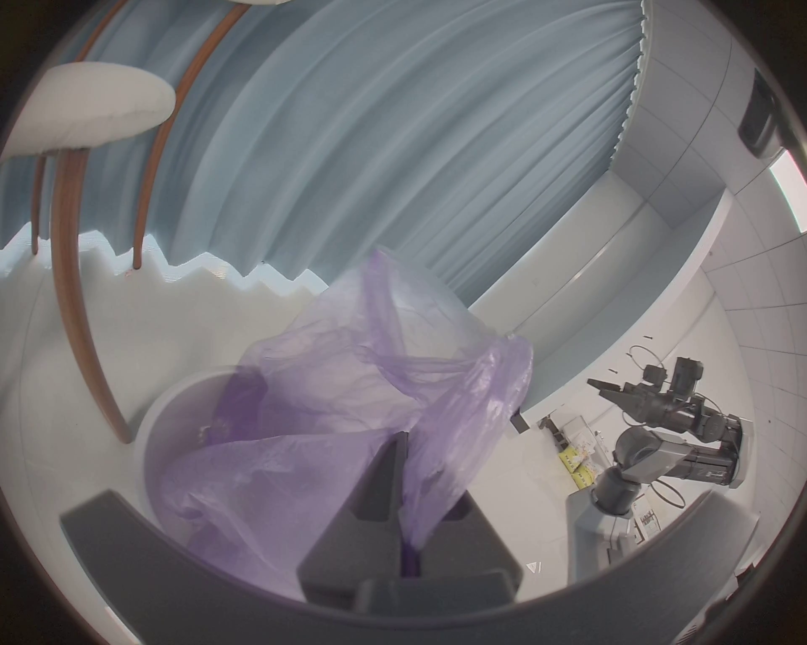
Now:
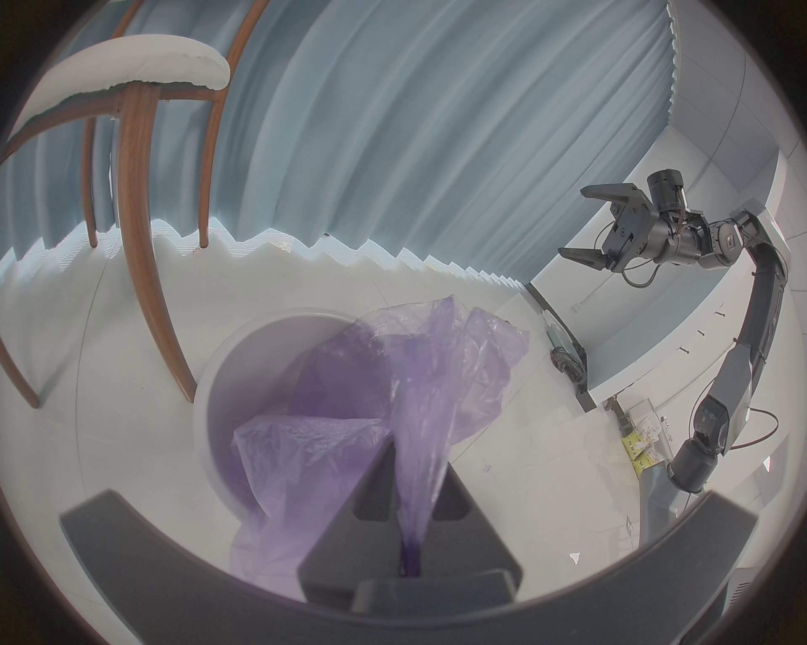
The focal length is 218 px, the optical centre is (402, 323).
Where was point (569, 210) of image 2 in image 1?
[503, 248]
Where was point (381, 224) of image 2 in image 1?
[319, 255]
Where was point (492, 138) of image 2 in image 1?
[436, 179]
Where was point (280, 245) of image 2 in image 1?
[215, 272]
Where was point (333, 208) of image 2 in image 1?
[272, 237]
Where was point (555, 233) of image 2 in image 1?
[488, 269]
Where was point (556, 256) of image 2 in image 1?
[490, 287]
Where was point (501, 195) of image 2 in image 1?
[440, 232]
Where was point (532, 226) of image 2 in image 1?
[469, 260]
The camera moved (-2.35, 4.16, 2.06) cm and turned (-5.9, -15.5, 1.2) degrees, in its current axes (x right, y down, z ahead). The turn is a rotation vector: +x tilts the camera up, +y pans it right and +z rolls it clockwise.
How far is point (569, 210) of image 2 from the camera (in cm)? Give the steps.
In image 1: (503, 248)
Lens distortion: too large to triangulate
Depth: about 136.9 cm
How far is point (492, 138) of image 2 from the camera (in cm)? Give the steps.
In image 1: (436, 179)
Lens distortion: too large to triangulate
Depth: about 66.5 cm
